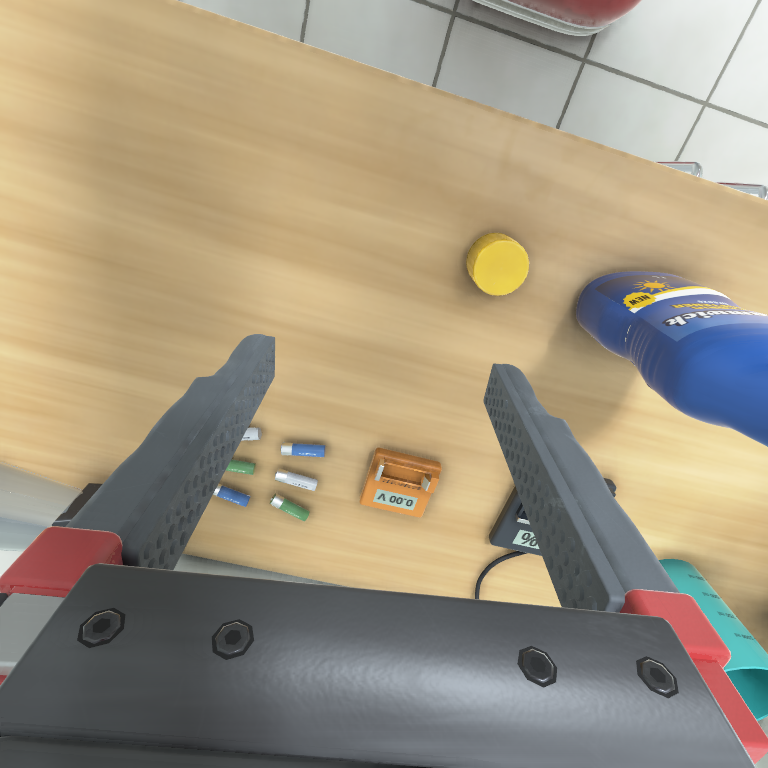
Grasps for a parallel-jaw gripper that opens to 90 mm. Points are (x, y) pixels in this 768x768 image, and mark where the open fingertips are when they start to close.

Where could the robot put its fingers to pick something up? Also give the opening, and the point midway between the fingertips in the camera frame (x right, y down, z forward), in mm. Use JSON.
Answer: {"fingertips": [[294, 489], [298, 462]], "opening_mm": 40, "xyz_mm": [-105, 110, 529]}

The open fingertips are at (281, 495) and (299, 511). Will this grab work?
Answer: No

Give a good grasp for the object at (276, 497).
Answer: [[282, 515], [299, 492]]

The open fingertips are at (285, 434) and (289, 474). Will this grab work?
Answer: No

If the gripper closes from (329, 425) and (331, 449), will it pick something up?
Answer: No

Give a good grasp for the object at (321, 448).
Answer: [[303, 434], [304, 458]]

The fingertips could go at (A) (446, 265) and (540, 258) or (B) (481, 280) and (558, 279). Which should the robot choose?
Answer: A

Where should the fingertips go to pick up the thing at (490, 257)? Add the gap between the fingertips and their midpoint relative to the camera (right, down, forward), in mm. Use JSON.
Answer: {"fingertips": [[466, 288], [523, 230]], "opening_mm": 70, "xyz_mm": [101, -113, 406]}

